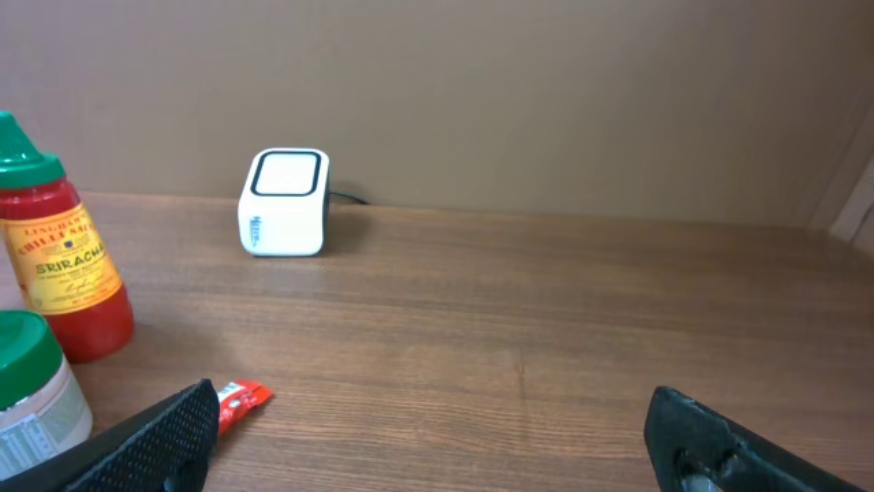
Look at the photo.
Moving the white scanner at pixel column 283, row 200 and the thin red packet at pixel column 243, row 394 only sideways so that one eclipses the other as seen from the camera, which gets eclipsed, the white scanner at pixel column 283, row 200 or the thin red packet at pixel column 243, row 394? the white scanner
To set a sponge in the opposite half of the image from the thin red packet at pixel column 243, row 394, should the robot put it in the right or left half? right
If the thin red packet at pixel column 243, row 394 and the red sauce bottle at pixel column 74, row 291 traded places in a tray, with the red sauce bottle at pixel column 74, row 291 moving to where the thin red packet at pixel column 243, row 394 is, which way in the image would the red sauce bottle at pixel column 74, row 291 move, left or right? right
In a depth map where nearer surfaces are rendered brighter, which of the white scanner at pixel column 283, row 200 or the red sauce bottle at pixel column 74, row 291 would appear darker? the white scanner
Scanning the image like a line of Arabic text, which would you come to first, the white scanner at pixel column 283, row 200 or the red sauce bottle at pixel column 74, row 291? the white scanner
